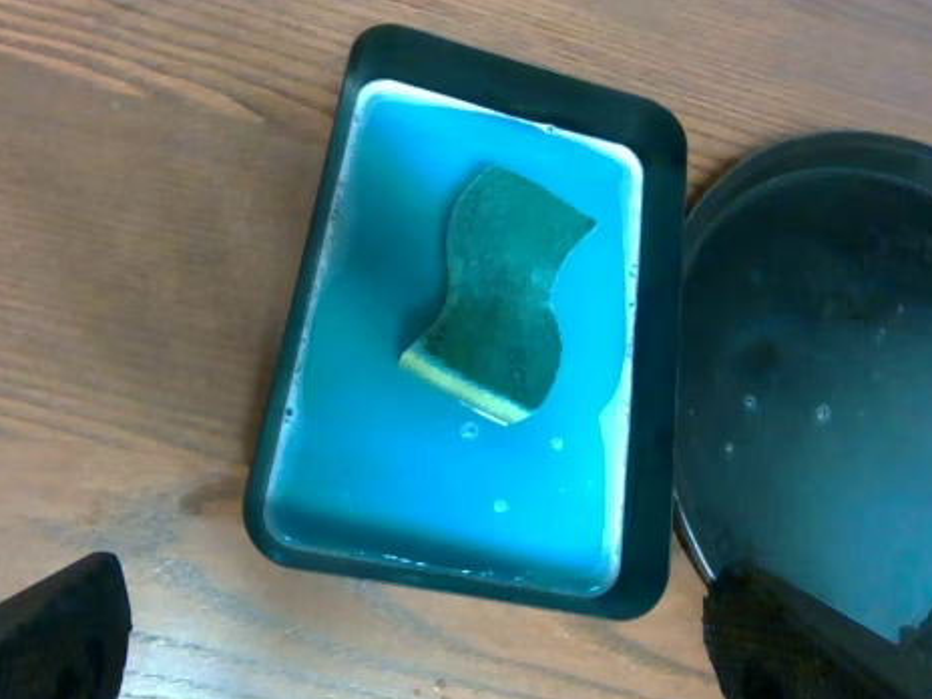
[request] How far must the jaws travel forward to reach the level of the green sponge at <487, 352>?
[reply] 20.5 cm
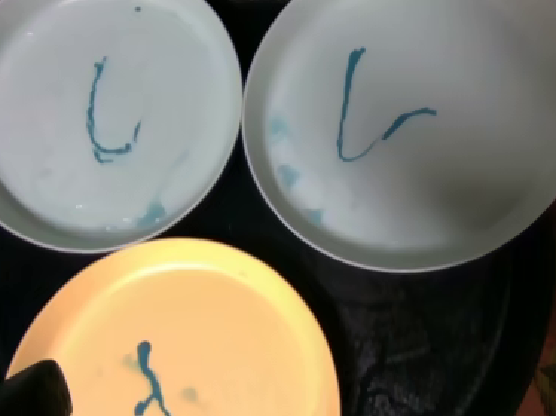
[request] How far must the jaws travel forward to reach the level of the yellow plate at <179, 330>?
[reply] 15.2 cm
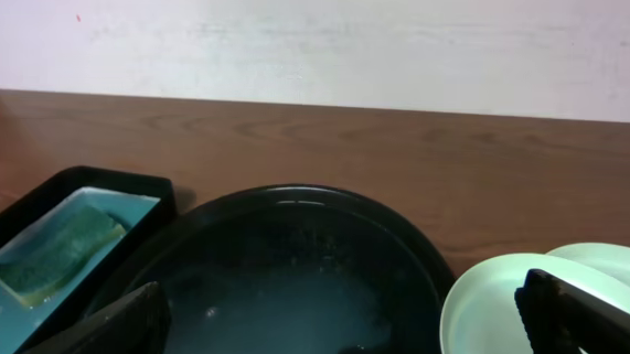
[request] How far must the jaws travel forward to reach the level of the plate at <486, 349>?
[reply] 13.6 cm
